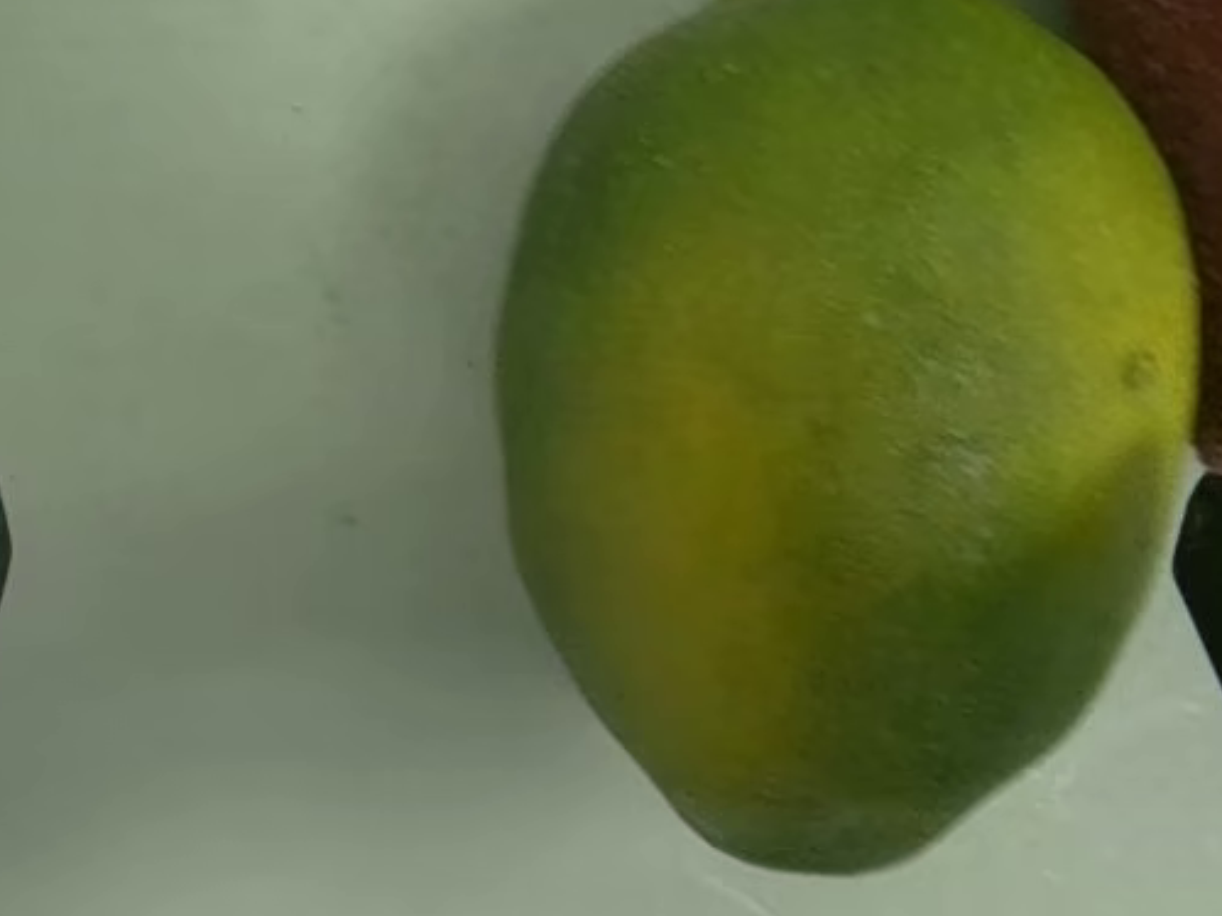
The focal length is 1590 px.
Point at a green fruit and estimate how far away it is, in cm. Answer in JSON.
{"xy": [848, 410], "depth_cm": 12.5}
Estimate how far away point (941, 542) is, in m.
0.127
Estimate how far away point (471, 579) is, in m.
0.191
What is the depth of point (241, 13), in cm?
18.5
